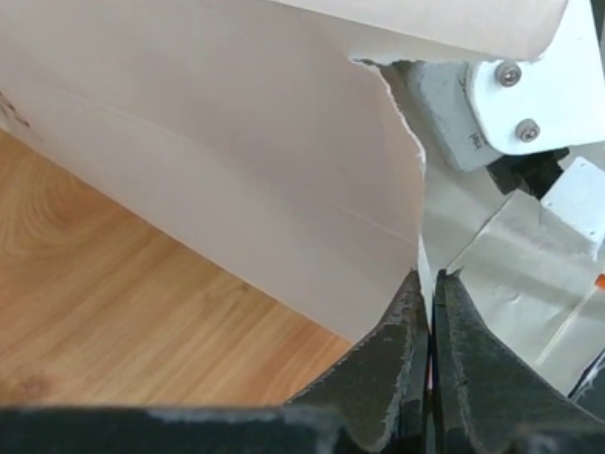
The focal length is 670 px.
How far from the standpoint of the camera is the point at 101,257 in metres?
0.336

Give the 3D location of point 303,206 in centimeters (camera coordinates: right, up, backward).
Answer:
(0.1, 0.5, -15.4)

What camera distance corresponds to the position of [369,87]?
0.346 feet

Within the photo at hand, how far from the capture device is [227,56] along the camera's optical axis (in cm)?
13.0

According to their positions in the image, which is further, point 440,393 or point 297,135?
point 297,135

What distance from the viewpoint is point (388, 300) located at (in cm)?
15.8

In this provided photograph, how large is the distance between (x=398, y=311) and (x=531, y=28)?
5.4 cm

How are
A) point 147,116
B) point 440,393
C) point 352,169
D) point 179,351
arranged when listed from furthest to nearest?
point 179,351
point 147,116
point 352,169
point 440,393

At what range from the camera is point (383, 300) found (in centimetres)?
16.0

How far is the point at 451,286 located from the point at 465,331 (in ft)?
0.083

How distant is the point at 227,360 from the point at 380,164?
9.39 inches

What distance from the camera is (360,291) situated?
165 millimetres

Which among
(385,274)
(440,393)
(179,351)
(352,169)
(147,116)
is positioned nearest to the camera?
(440,393)

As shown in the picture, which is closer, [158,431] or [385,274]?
[158,431]

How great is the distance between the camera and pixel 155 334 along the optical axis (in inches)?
13.22

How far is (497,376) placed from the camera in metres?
0.086

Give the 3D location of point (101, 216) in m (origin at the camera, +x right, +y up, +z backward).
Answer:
(-0.092, 0.005, -0.338)

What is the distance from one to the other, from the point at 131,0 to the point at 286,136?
4.2 centimetres

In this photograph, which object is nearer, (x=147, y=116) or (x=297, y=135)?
(x=297, y=135)

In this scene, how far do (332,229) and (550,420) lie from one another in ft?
0.282

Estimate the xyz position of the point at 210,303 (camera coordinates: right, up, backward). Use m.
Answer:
(-0.043, -0.037, -0.342)

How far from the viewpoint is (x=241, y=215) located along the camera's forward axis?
18.4 centimetres

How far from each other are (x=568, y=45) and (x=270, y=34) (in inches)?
2.62
